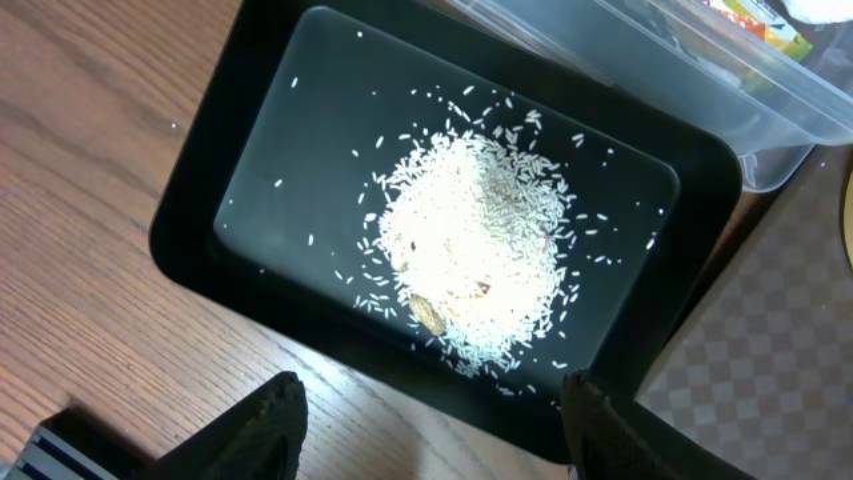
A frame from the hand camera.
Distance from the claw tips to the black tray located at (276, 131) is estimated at 0.22 m.
